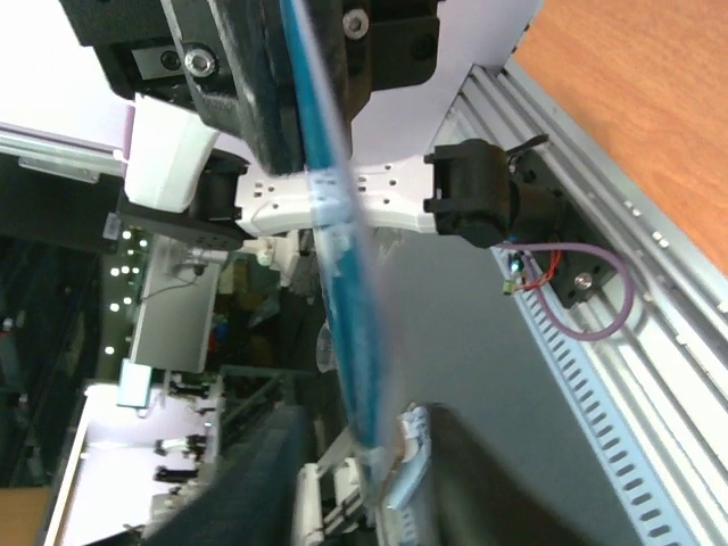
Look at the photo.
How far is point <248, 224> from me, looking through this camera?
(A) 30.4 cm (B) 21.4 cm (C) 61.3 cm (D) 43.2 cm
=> (D)
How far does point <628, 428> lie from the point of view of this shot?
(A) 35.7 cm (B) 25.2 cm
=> (A)
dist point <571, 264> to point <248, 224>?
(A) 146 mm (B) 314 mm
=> (B)
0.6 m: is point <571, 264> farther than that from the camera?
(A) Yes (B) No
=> (B)
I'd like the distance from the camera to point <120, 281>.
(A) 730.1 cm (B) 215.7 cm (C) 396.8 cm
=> (C)
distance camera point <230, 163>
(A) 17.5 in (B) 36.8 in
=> (A)
